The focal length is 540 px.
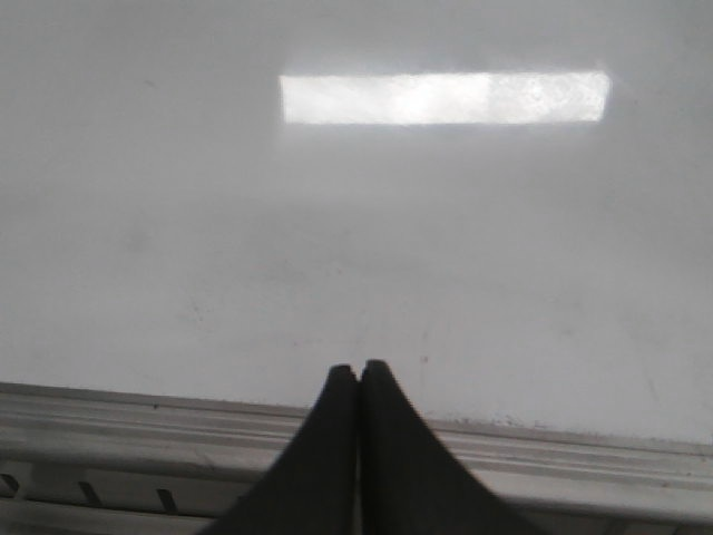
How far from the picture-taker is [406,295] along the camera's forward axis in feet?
0.58

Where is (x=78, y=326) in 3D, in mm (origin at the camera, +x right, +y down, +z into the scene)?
(-93, 23, 180)

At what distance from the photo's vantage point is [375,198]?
0.614 ft

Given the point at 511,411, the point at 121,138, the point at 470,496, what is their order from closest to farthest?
1. the point at 470,496
2. the point at 511,411
3. the point at 121,138

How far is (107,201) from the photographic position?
0.19 meters

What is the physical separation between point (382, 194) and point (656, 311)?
0.10 m

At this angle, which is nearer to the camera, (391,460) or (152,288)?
(391,460)

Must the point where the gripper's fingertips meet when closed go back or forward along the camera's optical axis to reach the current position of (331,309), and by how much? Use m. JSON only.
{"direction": "forward", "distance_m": 0.061}

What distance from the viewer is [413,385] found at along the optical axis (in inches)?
6.82

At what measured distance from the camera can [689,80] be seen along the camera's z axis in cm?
18.6

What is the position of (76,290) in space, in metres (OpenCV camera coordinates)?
(-0.094, 0.011, 0.181)

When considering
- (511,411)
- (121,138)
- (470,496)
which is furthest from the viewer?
(121,138)

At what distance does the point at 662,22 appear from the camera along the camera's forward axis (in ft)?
0.62

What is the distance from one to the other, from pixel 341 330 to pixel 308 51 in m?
0.10

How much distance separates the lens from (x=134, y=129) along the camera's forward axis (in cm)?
19.3

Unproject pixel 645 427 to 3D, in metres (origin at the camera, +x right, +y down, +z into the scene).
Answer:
(0.087, 0.052, 0.168)

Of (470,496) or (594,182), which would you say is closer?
(470,496)

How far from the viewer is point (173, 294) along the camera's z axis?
180mm

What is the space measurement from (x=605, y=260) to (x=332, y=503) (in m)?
0.14

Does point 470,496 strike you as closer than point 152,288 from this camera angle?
Yes

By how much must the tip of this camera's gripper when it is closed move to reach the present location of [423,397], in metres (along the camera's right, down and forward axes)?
(0.019, 0.013, 0.055)

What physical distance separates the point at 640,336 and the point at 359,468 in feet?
0.41

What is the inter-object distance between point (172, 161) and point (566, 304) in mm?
143

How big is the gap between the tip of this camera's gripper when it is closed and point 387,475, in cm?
4.4

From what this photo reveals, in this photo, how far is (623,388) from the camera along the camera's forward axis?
0.17 metres

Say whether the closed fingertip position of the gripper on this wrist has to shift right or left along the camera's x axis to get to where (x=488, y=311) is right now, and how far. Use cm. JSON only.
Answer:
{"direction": "right", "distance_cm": 4.1}

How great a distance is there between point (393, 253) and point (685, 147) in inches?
4.08
